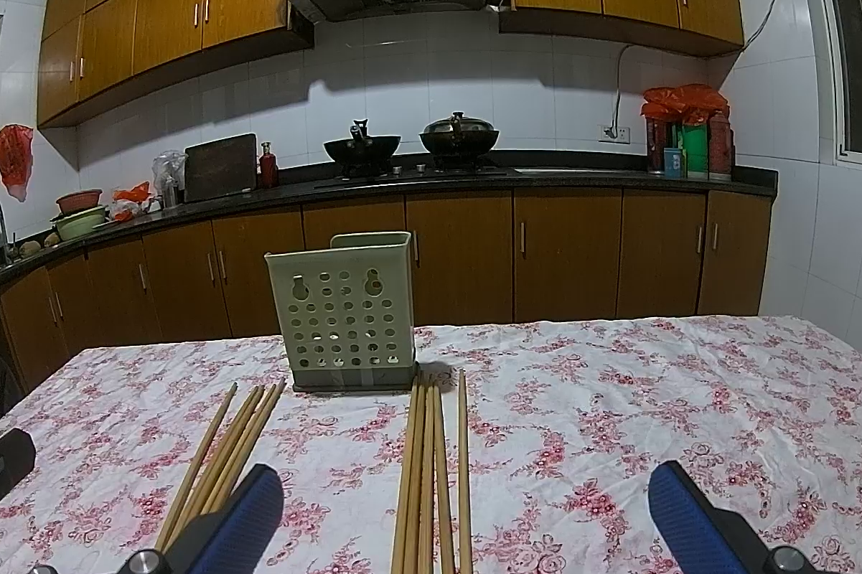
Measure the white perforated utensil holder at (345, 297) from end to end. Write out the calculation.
Physical size: about 15.7 cm
Edge pixels: (337, 235), (343, 389)
Size in pixels = sqrt((343 - 337)^2 + (389 - 235)^2) = 154 px
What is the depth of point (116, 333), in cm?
158.4
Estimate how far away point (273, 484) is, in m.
0.111
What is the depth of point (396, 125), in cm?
187.5
